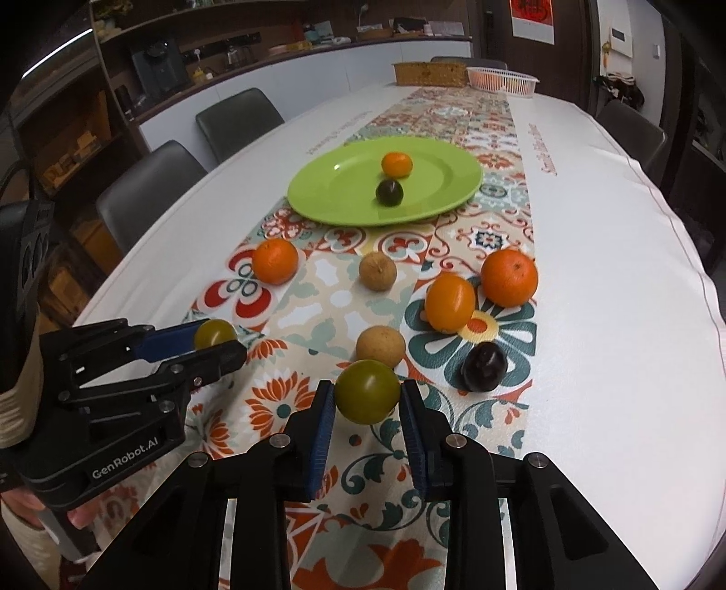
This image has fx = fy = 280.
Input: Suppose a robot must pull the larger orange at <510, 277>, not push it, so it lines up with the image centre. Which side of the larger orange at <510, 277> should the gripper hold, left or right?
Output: left
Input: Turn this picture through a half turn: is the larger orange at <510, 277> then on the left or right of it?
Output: left
